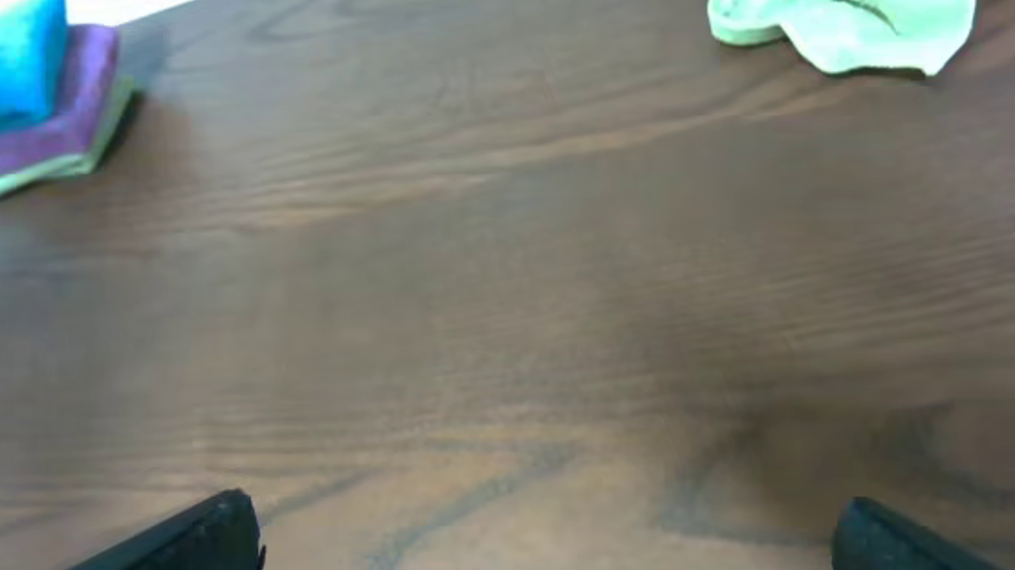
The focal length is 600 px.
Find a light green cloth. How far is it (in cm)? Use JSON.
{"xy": [896, 33], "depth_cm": 31.1}
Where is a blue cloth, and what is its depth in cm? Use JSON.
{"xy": [13, 44], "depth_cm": 46.2}
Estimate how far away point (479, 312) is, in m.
0.329
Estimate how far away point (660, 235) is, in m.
0.320
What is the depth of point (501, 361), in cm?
31.0
